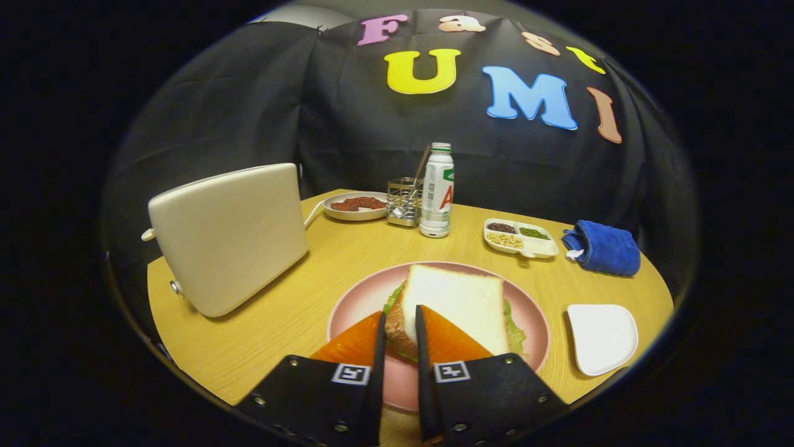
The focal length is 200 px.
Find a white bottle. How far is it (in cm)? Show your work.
Position in the image: (437, 192)
Edge pixels: (422, 188), (453, 191)
Size in pixels = sqrt((453 - 422)**2 + (191 - 188)**2) = 31 px
Actual size ~ 5.8 cm
Distance from the camera = focal length * actual size / size in pixels = 200 * 5.8 / 31 = 37.4 cm
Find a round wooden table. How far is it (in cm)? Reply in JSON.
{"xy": [291, 310], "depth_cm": 19.4}
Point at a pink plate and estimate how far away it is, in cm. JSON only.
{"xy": [353, 304], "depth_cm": 19.7}
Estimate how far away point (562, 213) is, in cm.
54.8
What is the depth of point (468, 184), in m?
0.640
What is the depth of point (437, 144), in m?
0.333
